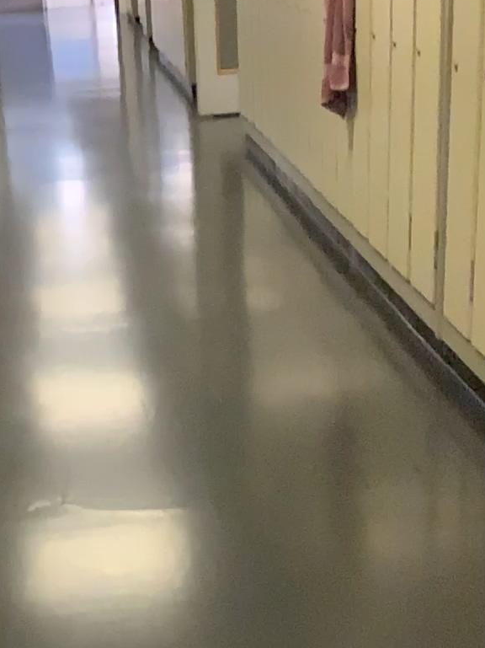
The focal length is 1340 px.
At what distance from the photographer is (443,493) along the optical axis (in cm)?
351

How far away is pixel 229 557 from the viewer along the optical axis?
321 cm

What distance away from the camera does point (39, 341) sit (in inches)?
194

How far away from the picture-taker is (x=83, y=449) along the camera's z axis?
3.90 m
